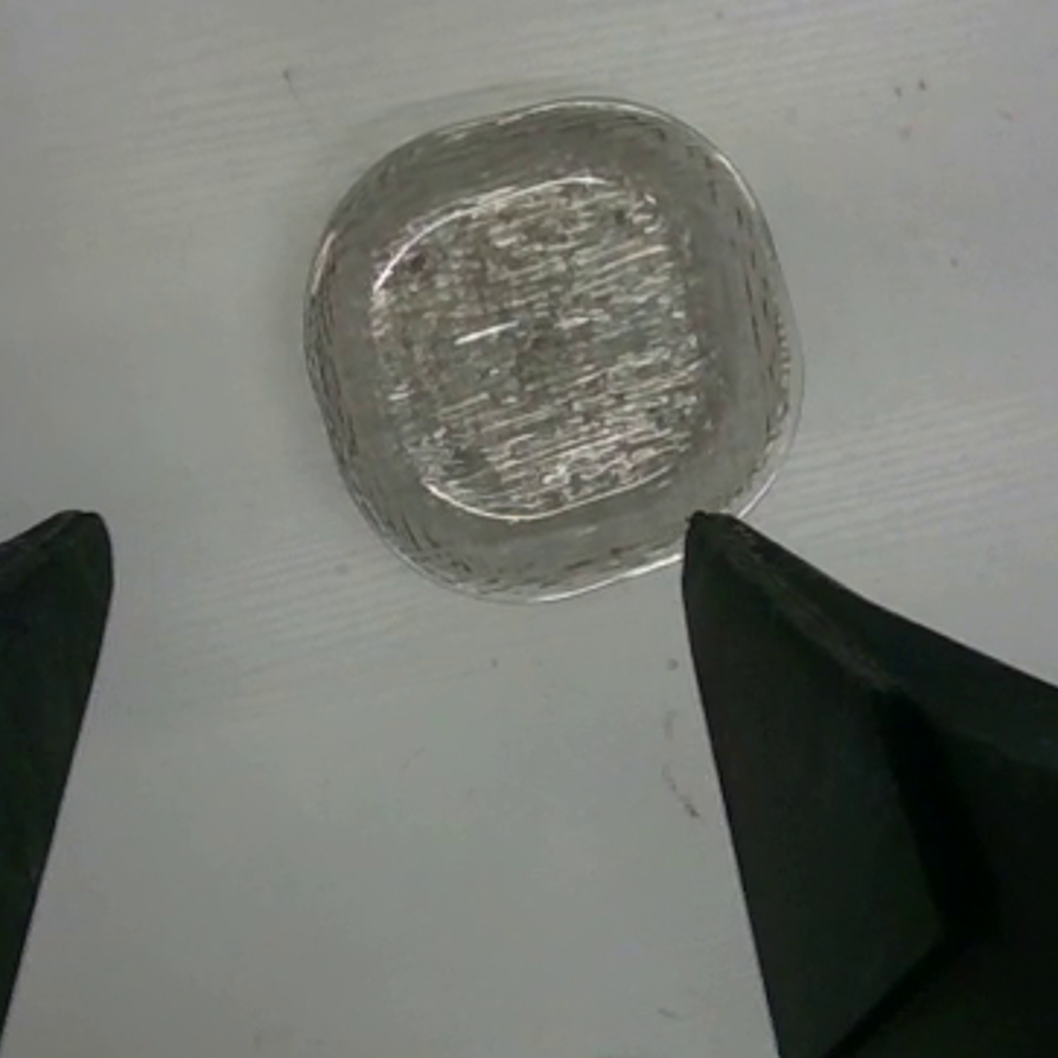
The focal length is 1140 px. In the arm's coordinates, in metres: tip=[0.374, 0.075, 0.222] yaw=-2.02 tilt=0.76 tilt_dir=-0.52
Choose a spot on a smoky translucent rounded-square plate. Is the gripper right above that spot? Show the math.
Smoky translucent rounded-square plate: at (555, 345)
Where the gripper would land: (374, 386)
Gap right in the picture ≈ 0.057 m
Gap up in the picture ≈ 0.012 m
Picture right, in the arm's axes = (cos(yaw), sin(yaw)) = (cos(-2.02), sin(-2.02)) = (-0.434, -0.901)
Picture up, in the arm's axes = (-sin(yaw), cos(yaw)) = (0.901, -0.434)
Move = gap right × picture right + gap up × picture up = 0.057 × (-0.434, -0.901) + 0.012 × (0.901, -0.434) = (-0.014, -0.057) m
Goal = tip + move = (0.374, 0.075) + (-0.014, -0.057) = (0.360, 0.018) m
Distance to move = √((-0.014)² + (-0.057)²) = 0.059 m
Lined up (within 0.02 m)? 0.059 ≥ 0.02, so no
